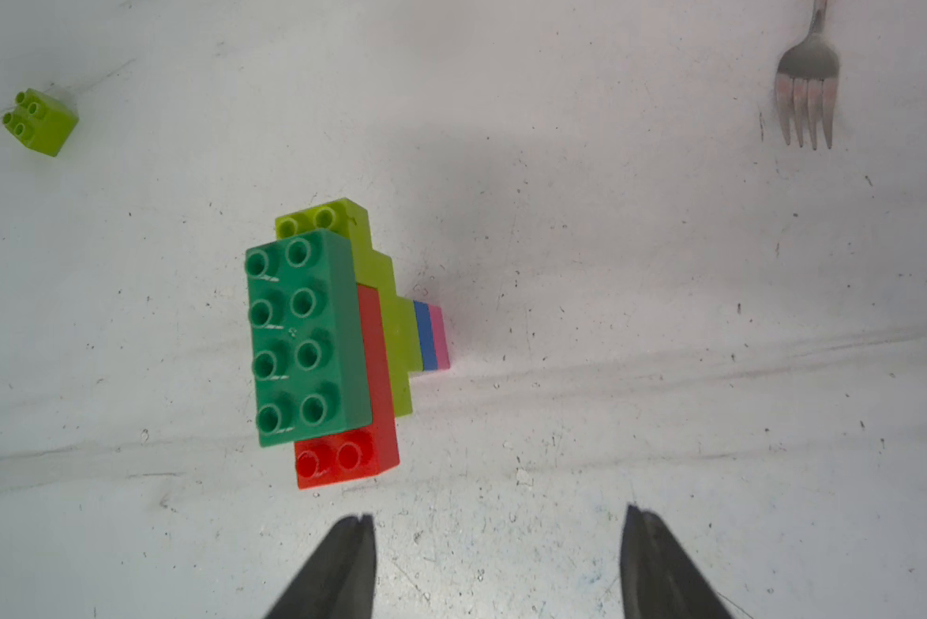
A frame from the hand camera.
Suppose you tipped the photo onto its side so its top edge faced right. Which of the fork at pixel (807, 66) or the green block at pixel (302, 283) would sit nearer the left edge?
the green block
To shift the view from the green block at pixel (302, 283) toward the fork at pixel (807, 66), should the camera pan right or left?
right
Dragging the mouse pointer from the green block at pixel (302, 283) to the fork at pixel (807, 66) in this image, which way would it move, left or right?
right
